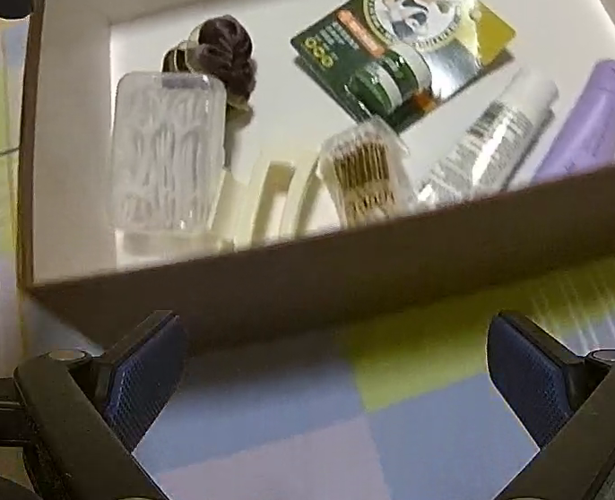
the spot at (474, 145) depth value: 32.9 centimeters
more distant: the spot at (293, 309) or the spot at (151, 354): the spot at (293, 309)
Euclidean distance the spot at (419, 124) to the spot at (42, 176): 19.8 centimeters
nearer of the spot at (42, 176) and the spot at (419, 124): the spot at (42, 176)
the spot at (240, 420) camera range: 30.0 centimeters
